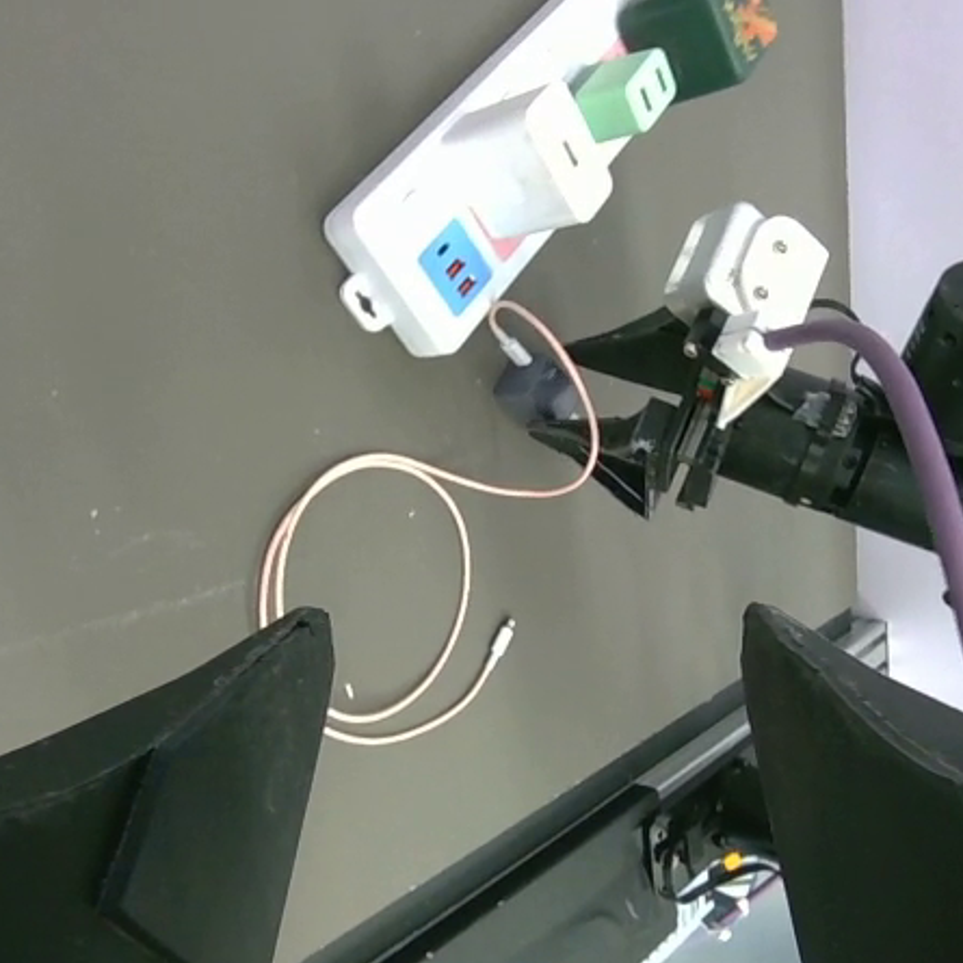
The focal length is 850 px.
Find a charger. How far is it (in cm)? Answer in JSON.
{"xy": [533, 167], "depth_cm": 35.6}
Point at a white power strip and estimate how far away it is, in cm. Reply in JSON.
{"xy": [410, 210], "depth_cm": 36.8}
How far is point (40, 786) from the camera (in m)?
0.07
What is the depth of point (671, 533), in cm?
58.1
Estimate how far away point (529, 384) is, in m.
0.44
